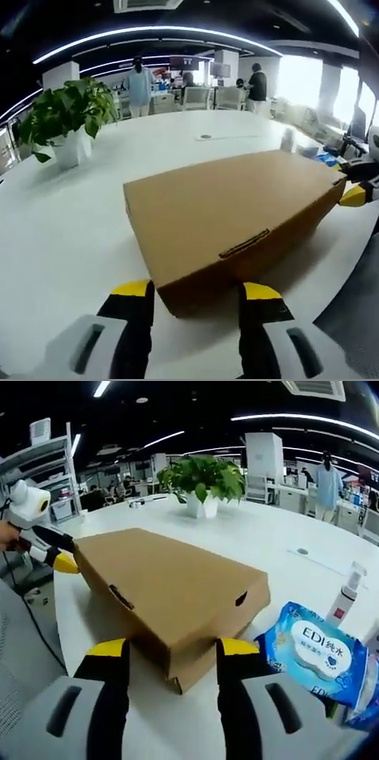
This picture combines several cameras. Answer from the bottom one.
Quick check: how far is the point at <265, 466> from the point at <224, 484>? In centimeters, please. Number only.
498.8
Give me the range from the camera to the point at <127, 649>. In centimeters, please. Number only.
9.3
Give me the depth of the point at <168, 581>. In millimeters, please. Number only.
137
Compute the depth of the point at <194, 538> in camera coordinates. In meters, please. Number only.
0.528
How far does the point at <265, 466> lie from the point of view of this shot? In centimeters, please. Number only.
401.5
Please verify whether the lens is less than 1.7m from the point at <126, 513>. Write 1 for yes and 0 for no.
1
